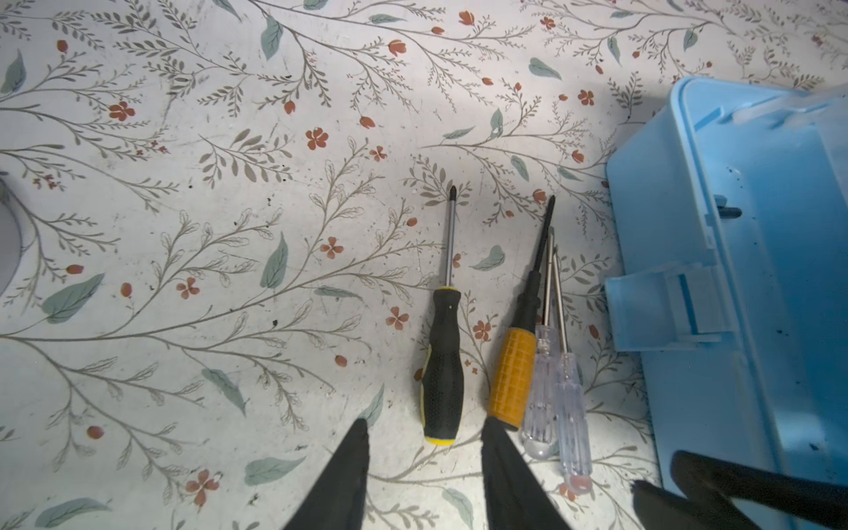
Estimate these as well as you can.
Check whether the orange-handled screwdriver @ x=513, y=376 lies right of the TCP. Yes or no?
yes
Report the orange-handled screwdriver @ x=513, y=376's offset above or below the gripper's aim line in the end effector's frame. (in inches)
down: 1.8 in
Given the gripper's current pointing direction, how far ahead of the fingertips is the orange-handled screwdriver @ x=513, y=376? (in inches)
2.7 in
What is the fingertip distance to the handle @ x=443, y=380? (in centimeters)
7.4 cm
